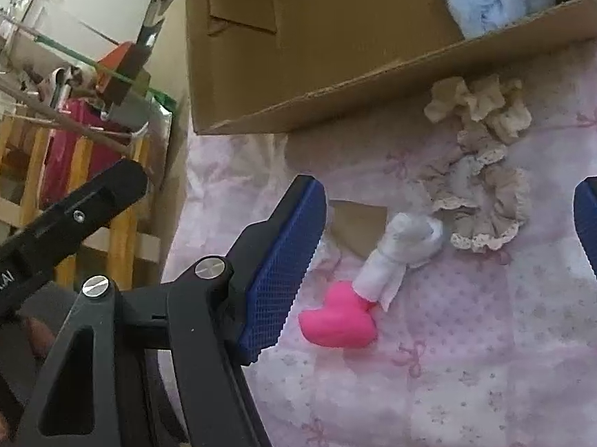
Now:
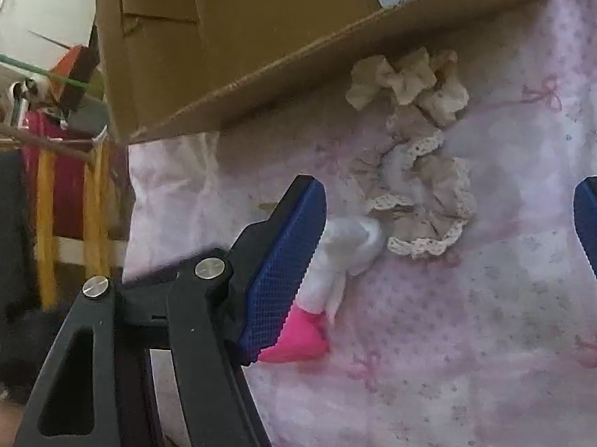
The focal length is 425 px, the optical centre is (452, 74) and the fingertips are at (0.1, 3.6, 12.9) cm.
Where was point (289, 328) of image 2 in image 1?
[339, 316]
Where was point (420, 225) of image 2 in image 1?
[482, 224]
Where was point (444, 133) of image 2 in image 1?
[508, 148]
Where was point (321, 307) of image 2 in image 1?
[377, 296]
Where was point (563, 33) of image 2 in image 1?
out of view
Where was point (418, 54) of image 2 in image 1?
[490, 79]
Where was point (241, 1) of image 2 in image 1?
[322, 18]
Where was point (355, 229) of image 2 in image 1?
[421, 225]
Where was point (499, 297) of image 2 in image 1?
[543, 293]
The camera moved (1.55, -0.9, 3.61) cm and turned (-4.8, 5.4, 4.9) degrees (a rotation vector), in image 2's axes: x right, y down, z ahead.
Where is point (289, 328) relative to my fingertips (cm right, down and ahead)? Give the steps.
Same point in image 1: (339, 316)
Lens distortion: too large to triangulate
Depth ≈ 19.1 cm
Right of the camera ≈ -9.0 cm
Down from the camera ≈ 14.0 cm
Offset = (right, down, depth) - fingertips = (-9.0, 14.0, 19.1) - (0.1, 3.6, 12.9) = (-9.1, 10.4, 6.2) cm
Is that point where the fingertips would close? no
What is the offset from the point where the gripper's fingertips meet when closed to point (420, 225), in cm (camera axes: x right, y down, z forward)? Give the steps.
Same point in image 1: (482, 224)
Lens distortion: small
Corrected for the turn = (482, 224) rotated by (4.8, -5.4, -4.9) degrees = (453, 183)
Parallax in y = 183 - 225 = -42 px
Pixels from centre = 183 - 74 = 109 px
Depth = (focal length × move down - pixels from centre × move ahead) / parallax = (425 × (-0.9) - 109 × 3.61) / (-42) = (-382.5 - 393.49) / (-42) = -775.99 / (-42) = 18.5 cm
Right of the camera ≈ -1.4 cm
Down from the camera ≈ 6.9 cm
Offset = (right, down, depth) - fingertips = (-1.4, 6.9, 18.5) - (0.1, 3.6, 12.9) = (-1.5, 3.3, 5.6) cm
Is that point where the fingertips would close? no
